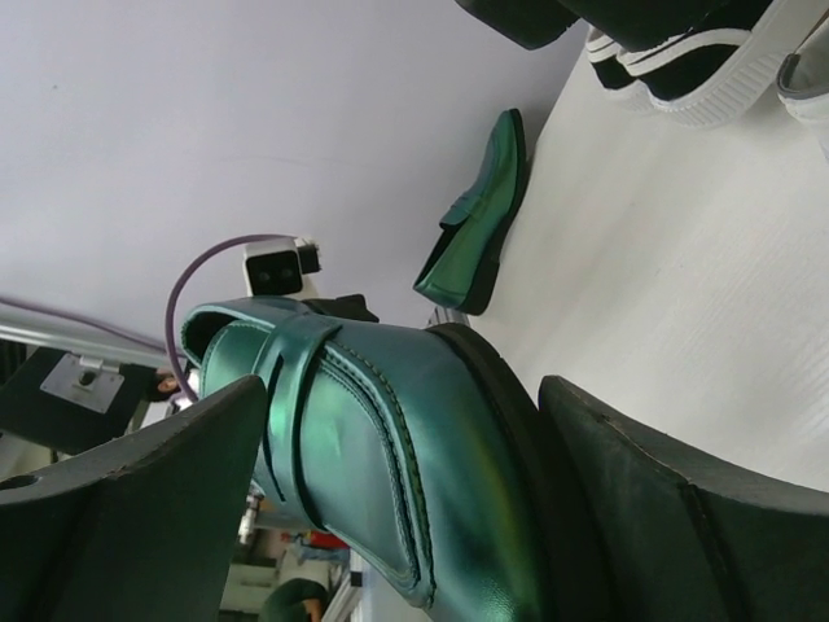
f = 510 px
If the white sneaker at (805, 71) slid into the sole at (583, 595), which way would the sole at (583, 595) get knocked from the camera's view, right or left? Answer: left
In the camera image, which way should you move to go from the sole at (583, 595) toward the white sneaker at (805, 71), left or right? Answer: right
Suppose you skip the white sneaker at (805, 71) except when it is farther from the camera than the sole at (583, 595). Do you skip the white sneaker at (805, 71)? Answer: no
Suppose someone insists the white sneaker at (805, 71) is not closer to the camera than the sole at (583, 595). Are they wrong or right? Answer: right
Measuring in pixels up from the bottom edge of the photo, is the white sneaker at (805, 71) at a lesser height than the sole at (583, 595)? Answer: no
